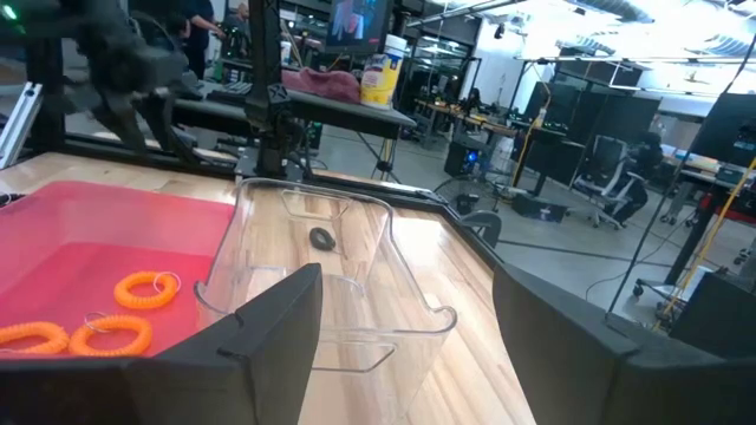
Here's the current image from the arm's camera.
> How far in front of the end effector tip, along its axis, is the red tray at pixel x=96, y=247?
The along-axis distance from the fingertips to the red tray at pixel x=96, y=247 works out to 27.5 cm.
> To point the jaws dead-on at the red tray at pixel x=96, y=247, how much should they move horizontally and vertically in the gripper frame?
To center the red tray at pixel x=96, y=247 on the tool axis, the gripper moves 31.2 cm left and 12.2 cm down.
